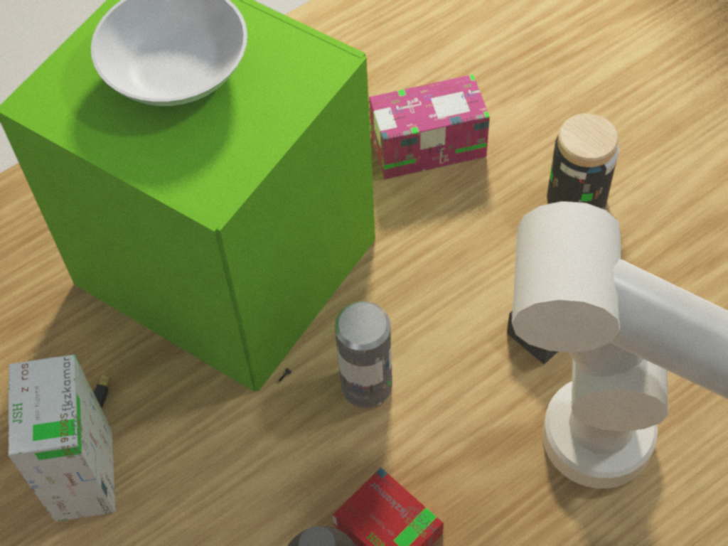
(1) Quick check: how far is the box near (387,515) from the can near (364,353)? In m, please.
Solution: 0.16 m
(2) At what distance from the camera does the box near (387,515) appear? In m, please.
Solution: 1.17 m
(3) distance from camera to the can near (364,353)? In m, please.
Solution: 1.16 m
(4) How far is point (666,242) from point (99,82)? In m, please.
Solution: 0.64 m
